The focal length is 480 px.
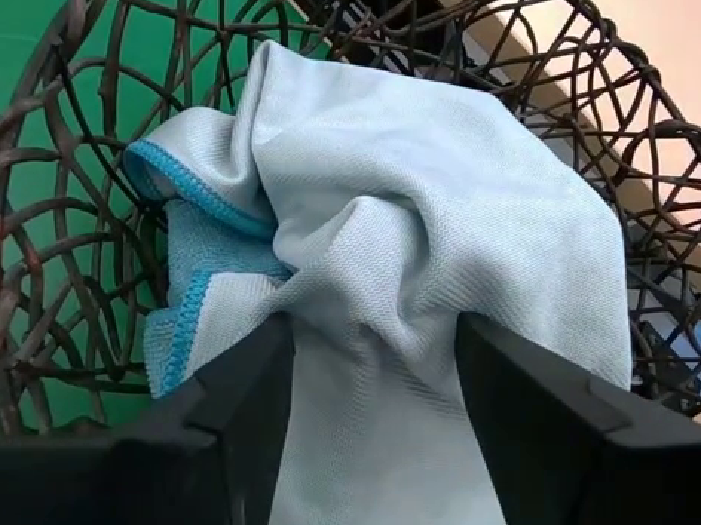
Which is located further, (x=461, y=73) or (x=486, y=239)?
(x=461, y=73)

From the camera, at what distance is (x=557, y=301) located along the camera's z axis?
115 mm

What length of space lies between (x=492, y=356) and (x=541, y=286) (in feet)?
0.10

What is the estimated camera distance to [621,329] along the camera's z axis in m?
0.12

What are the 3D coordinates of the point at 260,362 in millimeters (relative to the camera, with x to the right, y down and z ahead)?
(-15, 16, 79)

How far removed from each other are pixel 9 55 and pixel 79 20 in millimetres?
138

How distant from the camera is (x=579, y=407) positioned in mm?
65

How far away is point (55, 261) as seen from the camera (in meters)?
0.20

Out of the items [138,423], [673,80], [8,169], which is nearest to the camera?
[138,423]

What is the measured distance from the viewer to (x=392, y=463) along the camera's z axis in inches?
4.71

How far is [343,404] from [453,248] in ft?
0.15

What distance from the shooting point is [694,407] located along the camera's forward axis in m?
0.28

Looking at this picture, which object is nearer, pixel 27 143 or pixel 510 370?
pixel 510 370

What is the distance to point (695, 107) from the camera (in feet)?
1.56

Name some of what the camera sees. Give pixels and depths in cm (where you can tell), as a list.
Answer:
- light blue towel (419,174): 11.4 cm
- round black wire basket (48,174)

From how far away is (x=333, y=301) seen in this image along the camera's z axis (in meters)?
0.10

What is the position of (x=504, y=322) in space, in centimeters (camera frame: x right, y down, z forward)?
(3.3, 1.3, 10.5)

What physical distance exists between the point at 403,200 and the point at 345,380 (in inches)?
1.74
